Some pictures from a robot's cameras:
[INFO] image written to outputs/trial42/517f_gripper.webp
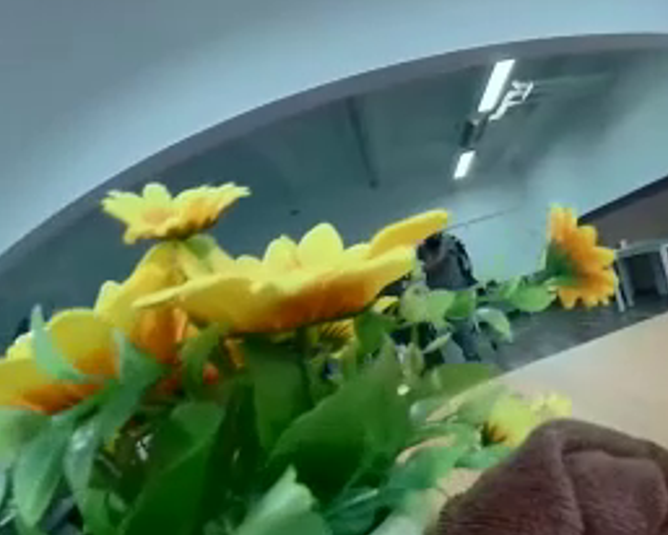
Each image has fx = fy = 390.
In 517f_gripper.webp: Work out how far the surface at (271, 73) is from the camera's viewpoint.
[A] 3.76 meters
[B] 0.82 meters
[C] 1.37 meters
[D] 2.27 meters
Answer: D
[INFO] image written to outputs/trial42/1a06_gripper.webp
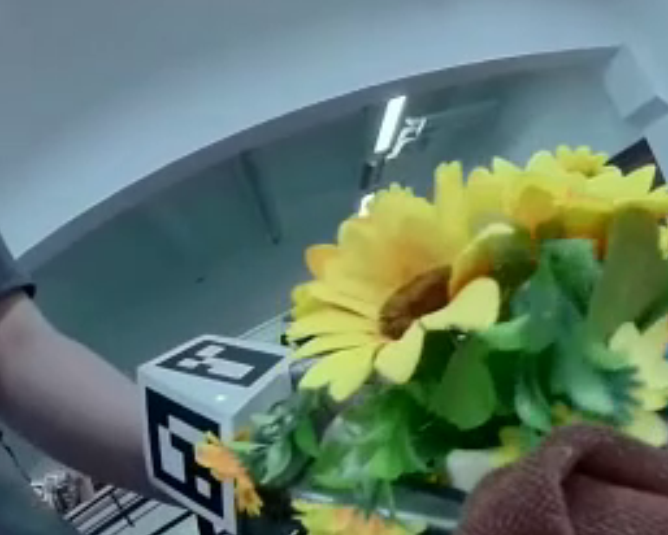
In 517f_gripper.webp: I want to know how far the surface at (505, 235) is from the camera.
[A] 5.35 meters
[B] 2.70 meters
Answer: A
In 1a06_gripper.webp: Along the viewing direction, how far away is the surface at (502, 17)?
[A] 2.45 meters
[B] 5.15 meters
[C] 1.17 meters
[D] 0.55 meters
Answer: A
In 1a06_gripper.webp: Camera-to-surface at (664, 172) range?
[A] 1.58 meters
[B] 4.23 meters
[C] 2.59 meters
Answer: C
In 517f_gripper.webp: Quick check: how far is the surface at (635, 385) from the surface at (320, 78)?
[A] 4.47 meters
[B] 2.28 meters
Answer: B
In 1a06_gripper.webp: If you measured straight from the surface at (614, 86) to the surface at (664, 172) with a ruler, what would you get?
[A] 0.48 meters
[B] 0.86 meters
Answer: B
